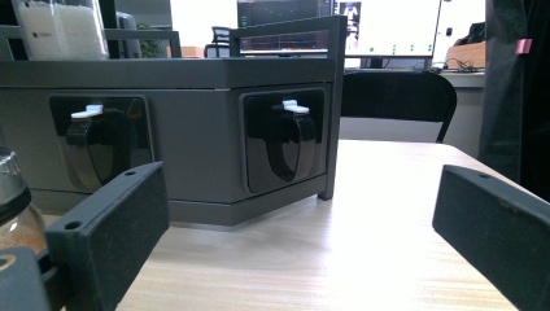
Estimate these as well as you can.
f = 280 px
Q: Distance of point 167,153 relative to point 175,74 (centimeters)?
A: ~5.4 cm.
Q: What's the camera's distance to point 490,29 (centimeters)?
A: ~125.8 cm.
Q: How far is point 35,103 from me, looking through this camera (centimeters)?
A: ~20.2 cm.
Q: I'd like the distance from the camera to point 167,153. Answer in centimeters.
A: ~19.5 cm.
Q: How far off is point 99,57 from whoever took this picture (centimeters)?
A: ~22.4 cm.
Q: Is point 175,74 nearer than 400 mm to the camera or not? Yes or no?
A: Yes.
